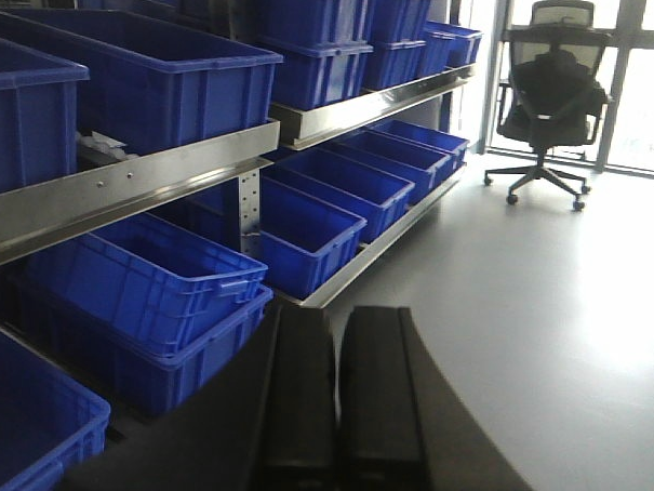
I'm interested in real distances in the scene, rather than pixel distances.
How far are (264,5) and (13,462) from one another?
1087 millimetres

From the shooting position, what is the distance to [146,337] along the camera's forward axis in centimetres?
103.4

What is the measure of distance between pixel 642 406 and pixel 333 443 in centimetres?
173.4

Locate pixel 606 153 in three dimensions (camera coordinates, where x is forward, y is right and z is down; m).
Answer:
(3.699, 1.929, -0.640)

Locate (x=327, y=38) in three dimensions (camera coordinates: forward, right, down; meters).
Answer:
(1.297, 0.000, -0.511)

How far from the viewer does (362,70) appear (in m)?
1.536

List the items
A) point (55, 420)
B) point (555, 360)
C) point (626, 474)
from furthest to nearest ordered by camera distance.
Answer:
point (555, 360) → point (626, 474) → point (55, 420)

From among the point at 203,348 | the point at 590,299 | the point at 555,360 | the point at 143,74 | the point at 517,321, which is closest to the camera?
the point at 143,74

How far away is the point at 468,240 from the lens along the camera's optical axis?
2.559 m

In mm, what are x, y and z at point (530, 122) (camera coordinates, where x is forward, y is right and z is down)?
(2946, 1122, -680)

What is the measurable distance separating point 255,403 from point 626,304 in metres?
2.266

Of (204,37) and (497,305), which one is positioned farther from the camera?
(497,305)

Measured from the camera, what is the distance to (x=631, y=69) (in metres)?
3.497

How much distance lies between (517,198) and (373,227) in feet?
5.037

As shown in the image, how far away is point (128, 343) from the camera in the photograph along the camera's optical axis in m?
1.037

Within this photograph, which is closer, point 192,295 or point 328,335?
point 328,335

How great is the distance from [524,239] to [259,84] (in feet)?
6.127

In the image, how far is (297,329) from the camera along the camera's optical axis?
10.9cm

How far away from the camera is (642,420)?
57.72 inches

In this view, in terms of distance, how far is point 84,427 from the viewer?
86.6 centimetres

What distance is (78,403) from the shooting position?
3.053 feet

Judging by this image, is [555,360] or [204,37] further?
[555,360]

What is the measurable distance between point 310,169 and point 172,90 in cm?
137.3
